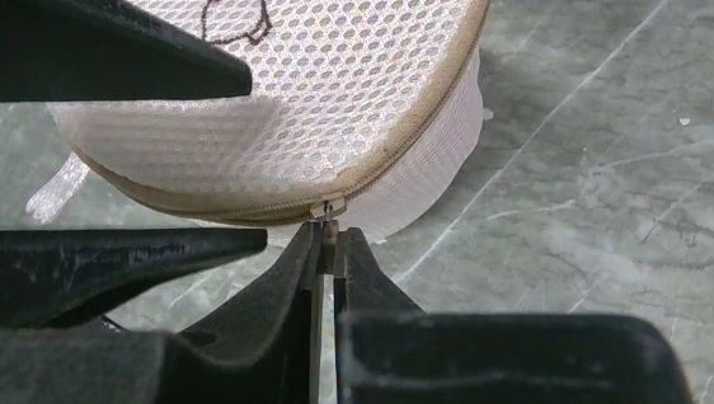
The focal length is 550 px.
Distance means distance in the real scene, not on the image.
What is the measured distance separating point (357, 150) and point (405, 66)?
0.092ft

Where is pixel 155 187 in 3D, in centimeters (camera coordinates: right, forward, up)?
(-5.7, 15.6, 0.4)

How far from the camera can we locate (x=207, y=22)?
17.3cm

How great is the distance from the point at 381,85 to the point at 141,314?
1.007 ft

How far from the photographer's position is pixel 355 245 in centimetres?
12.4

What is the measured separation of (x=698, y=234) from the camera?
10.54 inches

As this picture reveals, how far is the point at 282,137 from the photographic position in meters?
0.15

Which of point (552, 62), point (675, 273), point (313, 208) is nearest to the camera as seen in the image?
point (313, 208)

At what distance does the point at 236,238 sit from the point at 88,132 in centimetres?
6.5

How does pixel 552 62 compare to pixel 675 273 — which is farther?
pixel 552 62

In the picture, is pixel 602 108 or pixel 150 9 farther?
pixel 602 108

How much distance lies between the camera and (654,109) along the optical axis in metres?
0.28

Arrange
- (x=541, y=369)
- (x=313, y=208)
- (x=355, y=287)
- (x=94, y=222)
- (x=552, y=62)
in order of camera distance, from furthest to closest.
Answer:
(x=94, y=222) → (x=552, y=62) → (x=313, y=208) → (x=355, y=287) → (x=541, y=369)

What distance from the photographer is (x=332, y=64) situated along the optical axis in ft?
0.52

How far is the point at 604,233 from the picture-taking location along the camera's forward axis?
0.28m

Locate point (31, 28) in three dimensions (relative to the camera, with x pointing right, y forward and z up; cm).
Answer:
(-6.8, 11.1, 3.6)

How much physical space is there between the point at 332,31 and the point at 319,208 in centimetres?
5.5

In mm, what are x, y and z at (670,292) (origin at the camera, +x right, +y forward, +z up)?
(153, 271, -44)

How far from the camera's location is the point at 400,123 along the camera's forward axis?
0.15 metres

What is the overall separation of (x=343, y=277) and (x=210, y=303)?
28.8 centimetres

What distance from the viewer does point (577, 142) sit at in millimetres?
290

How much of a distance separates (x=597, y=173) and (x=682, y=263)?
0.06 metres

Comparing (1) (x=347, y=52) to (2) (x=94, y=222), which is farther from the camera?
(2) (x=94, y=222)
